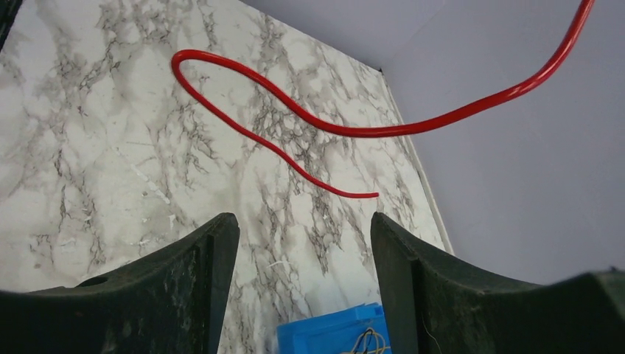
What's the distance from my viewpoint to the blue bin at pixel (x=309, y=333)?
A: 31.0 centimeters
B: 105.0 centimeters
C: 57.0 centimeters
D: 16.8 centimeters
A
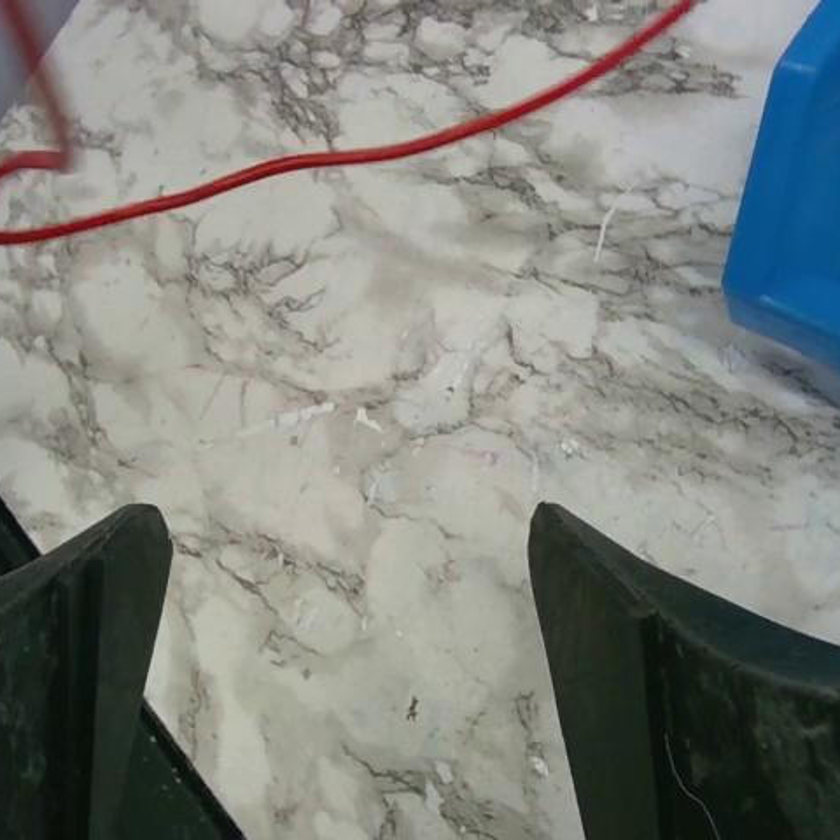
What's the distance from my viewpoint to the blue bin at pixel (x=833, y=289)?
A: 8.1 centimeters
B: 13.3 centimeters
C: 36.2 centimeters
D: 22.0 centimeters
D
